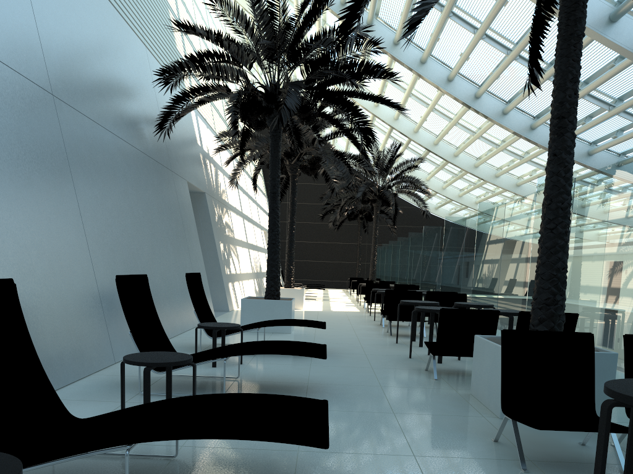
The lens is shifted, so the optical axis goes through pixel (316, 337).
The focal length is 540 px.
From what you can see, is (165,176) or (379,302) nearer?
(165,176)

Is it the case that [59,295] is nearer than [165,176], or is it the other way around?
[59,295]

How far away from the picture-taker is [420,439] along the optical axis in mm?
4178

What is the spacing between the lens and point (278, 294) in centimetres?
1100

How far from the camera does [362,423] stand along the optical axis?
15.0 ft

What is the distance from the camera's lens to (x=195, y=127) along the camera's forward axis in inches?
584

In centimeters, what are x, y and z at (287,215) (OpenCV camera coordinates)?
(-191, -794, 3500)

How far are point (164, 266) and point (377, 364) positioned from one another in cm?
447

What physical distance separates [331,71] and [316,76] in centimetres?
49

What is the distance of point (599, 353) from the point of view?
4.78m

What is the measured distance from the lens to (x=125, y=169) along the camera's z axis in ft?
27.8

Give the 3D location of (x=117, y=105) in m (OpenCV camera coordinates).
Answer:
(-3.19, -3.72, 8.62)

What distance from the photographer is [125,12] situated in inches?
396

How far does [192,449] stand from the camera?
3.77m

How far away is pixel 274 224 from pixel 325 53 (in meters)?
3.25

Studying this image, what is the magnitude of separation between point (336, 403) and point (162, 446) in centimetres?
189

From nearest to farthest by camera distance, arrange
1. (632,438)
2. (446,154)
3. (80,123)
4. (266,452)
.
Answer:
(632,438)
(266,452)
(80,123)
(446,154)

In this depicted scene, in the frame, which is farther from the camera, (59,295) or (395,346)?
(395,346)

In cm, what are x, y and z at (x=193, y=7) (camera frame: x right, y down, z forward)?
(-417, -1119, 1824)

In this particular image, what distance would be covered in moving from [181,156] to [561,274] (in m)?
9.83

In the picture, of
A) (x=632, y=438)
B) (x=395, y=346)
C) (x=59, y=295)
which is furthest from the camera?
(x=395, y=346)

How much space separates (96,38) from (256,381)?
611cm

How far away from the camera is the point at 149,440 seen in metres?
2.60
